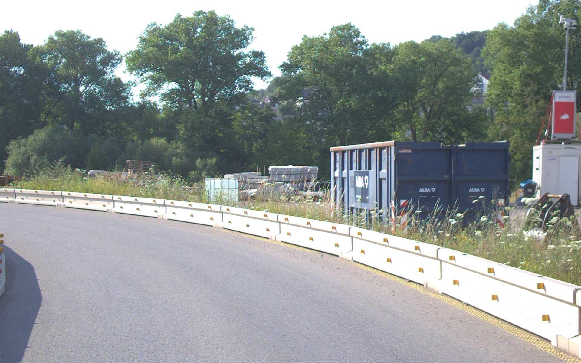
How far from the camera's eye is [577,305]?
326 inches

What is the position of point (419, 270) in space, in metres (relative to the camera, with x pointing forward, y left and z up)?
(13.30, -1.68, -1.18)

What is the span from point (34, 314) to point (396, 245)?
5.43 m

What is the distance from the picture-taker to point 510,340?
8986mm

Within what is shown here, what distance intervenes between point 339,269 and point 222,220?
31.9 feet

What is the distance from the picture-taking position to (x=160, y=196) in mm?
28836

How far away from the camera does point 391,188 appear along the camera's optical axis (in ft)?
75.0

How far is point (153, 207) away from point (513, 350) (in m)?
21.1

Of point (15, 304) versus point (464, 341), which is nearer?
point (464, 341)

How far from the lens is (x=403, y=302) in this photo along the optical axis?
37.2ft

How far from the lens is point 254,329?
9589 millimetres

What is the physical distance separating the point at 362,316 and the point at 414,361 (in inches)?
93.4

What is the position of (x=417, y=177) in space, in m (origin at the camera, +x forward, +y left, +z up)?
(21.61, -2.68, 0.01)

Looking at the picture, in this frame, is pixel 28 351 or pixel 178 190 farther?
pixel 178 190

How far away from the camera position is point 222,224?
24.1m

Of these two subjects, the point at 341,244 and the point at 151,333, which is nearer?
the point at 151,333

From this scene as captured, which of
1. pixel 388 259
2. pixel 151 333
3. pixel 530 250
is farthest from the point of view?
pixel 388 259

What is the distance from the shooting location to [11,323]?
10.0 m

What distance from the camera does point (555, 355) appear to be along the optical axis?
27.4 feet

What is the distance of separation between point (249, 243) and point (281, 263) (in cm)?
361

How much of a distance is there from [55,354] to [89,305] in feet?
9.46

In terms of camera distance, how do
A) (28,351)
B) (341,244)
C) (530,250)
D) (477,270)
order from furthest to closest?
1. (341,244)
2. (530,250)
3. (477,270)
4. (28,351)

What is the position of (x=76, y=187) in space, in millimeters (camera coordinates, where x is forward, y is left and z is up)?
(35373, 7234, -323)
